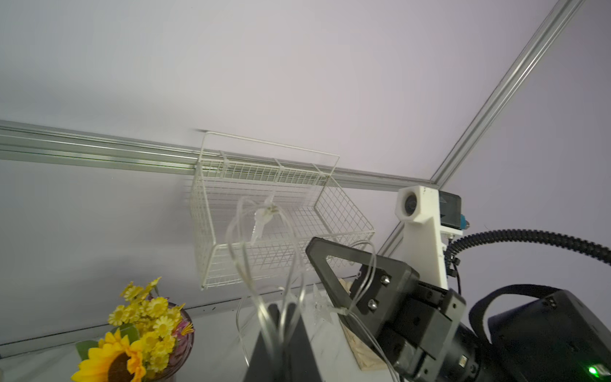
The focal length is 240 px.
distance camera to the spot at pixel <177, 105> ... 316 mm.
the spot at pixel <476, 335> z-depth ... 230 mm.
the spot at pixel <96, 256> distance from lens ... 395 mm.
